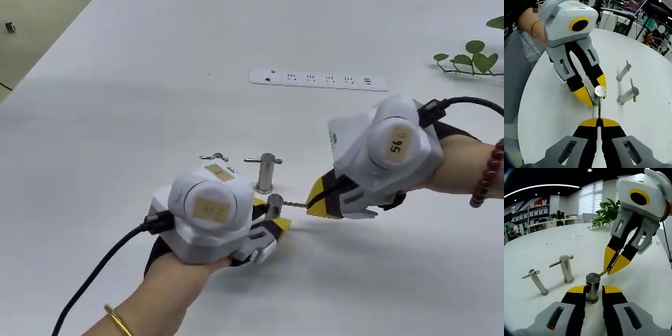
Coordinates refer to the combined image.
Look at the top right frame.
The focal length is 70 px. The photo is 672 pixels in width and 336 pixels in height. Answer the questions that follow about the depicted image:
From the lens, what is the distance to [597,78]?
13.2cm

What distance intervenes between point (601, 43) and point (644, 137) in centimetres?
39.3

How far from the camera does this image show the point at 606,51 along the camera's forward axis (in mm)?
270

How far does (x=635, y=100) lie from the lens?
0.115 metres

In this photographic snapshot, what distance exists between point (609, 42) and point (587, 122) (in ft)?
1.134

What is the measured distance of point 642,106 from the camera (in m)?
0.171

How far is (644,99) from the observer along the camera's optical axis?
0.182 metres

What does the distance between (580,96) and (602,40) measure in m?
0.316

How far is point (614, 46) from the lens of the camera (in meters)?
0.298

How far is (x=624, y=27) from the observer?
4.535 ft

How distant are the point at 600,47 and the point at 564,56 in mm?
216

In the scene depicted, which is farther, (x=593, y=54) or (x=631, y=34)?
(x=631, y=34)

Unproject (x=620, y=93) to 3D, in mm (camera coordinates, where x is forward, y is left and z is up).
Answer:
(186, -86, -26)

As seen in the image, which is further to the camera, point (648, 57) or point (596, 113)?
point (648, 57)

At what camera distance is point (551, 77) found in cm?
19.3

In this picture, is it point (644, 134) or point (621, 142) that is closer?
point (621, 142)

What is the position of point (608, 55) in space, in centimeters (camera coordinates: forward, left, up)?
(25.5, -7.4, 10.6)
